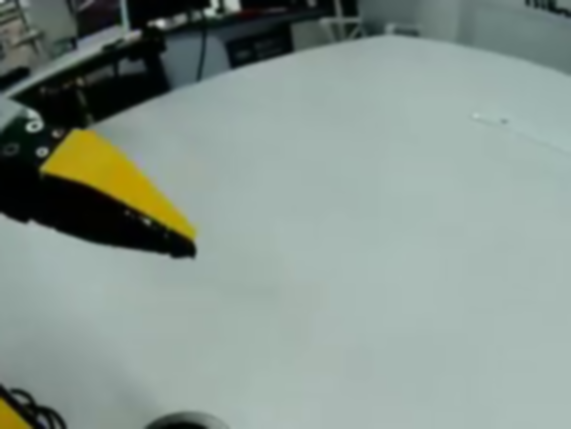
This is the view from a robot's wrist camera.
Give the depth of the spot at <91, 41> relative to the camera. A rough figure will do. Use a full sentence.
The spot at <91, 41> appears at a camera distance of 71 centimetres.

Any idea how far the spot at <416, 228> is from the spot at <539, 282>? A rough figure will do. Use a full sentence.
As the crow flies, the spot at <416, 228> to the spot at <539, 282> is 8 centimetres.

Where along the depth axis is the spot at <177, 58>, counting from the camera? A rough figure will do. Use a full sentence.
The distance between the lens and the spot at <177, 58> is 200 centimetres.

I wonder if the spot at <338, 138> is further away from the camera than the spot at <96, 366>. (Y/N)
Y

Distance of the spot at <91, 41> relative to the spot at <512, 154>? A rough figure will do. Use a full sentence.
The Euclidean distance from the spot at <512, 154> to the spot at <91, 41> measures 75 centimetres.

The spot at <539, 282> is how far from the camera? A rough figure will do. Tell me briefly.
The spot at <539, 282> is at a depth of 20 centimetres.

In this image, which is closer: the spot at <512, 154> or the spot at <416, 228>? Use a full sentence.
When the spot at <512, 154> and the spot at <416, 228> are compared by distance to the camera, the closer is the spot at <416, 228>.

